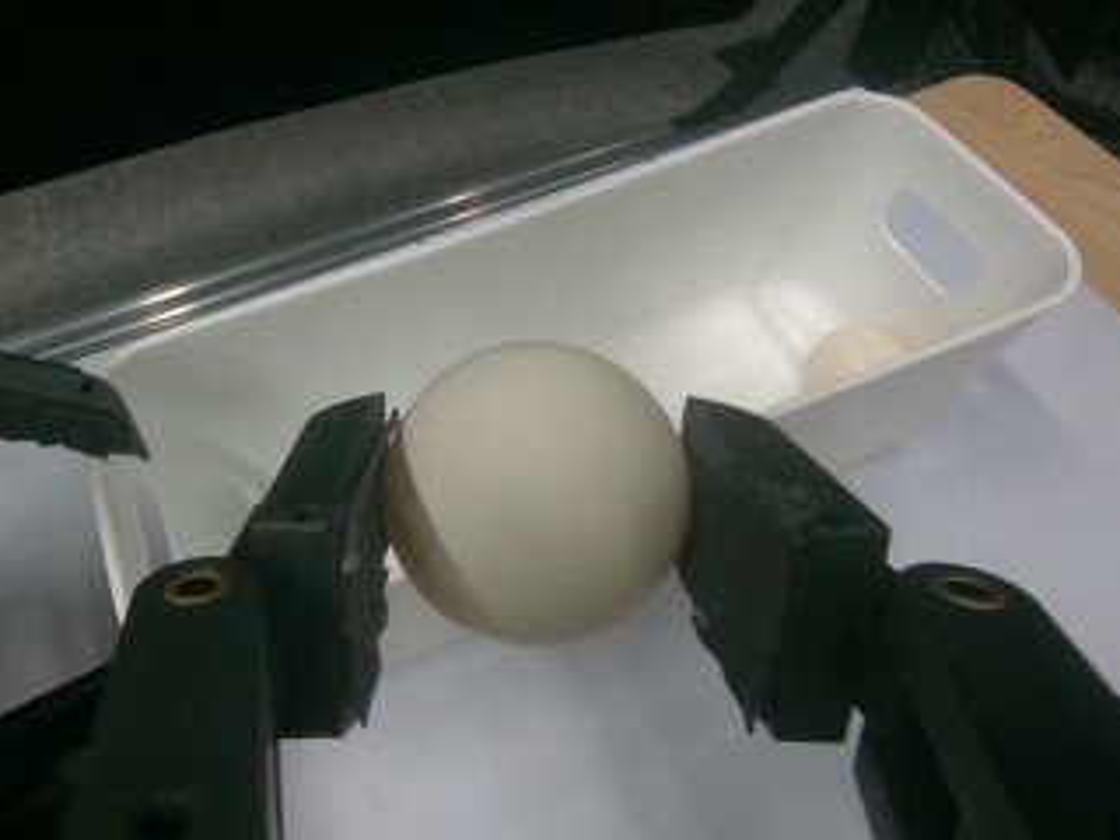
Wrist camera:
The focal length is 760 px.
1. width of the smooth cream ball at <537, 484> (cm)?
around 3.7 centimeters
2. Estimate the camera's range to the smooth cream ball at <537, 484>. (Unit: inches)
around 3.6 inches
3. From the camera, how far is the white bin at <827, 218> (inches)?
around 11.6 inches
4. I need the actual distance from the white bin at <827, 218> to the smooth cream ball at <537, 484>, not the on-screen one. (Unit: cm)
around 25.8 centimeters
